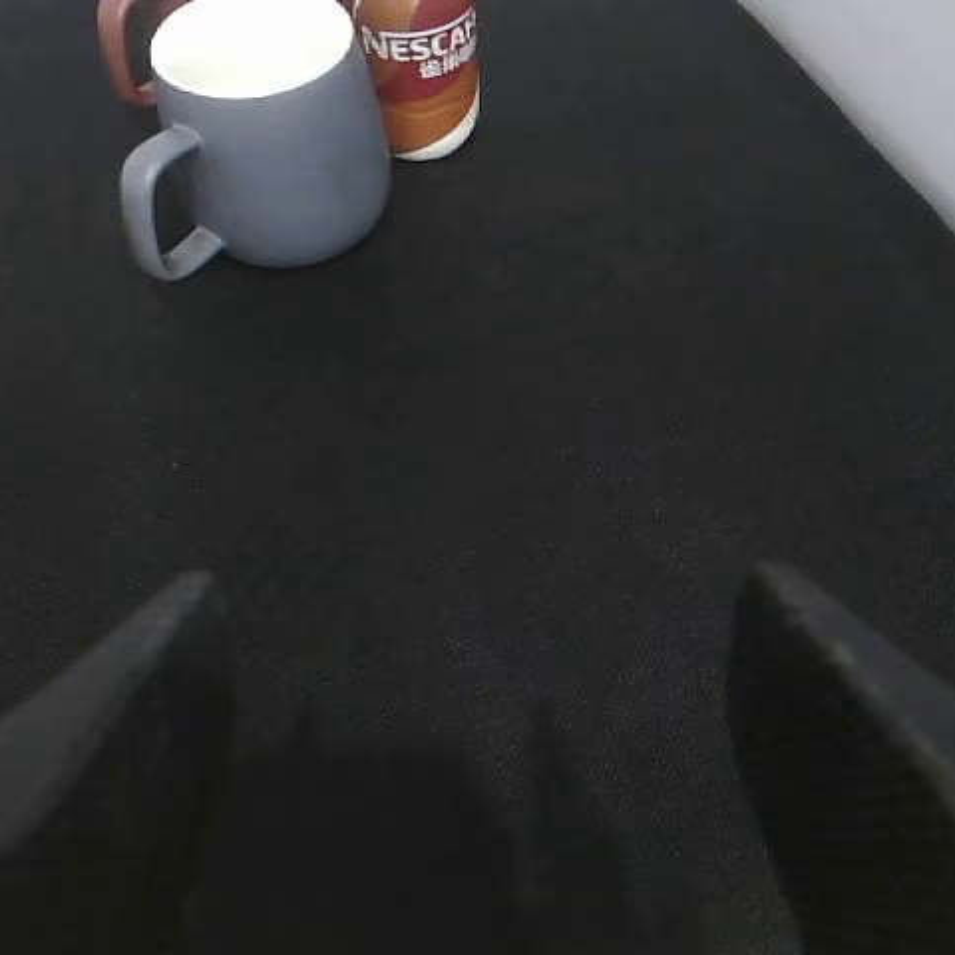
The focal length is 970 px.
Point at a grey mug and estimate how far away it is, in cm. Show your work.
Position in the image: (255, 140)
Opposite edges: (141, 144), (382, 119)
Size in the image = √((382 − 141)² + (144 − 119)²) = 242 px
Actual size ≈ 8.4 cm
Distance from the camera = focal length × actual size / size in the image = 970 × 8.4 / 242 = 33.7 cm
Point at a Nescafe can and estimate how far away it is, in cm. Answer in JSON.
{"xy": [422, 68], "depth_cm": 37.0}
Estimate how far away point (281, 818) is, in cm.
25.1
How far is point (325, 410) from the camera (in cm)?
32.7
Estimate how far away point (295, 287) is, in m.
0.36
